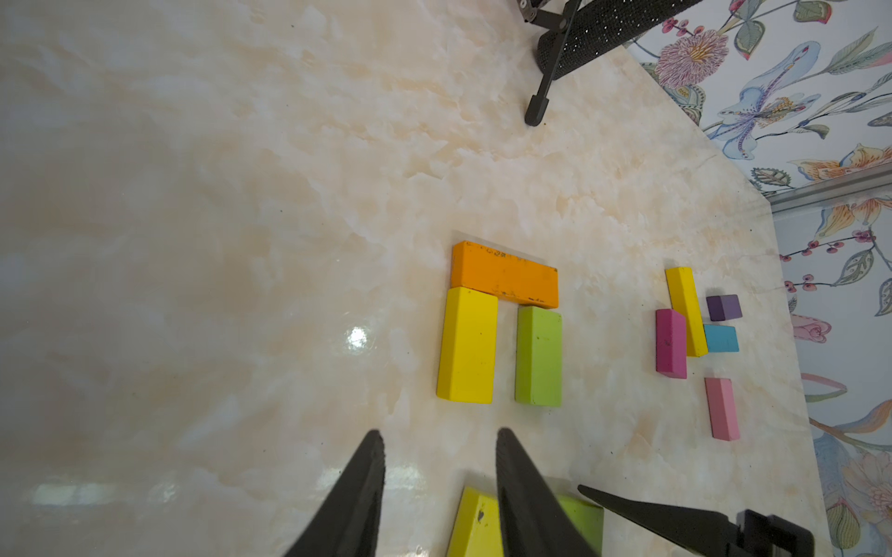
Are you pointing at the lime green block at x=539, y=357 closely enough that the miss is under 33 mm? no
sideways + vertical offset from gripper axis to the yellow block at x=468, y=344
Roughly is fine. right 15 mm, down 28 mm
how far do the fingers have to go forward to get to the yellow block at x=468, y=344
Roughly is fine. approximately 81 mm
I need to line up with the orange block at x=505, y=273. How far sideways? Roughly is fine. right 42 mm
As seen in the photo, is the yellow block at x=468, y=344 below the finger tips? no
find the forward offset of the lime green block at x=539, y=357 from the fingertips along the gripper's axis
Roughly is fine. approximately 99 mm
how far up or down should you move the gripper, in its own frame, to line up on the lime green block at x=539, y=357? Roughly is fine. down 53 mm
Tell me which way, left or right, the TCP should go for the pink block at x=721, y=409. right
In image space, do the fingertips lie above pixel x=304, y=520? yes
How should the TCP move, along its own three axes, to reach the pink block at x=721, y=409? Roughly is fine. right 305 mm, down 191 mm, forward 178 mm
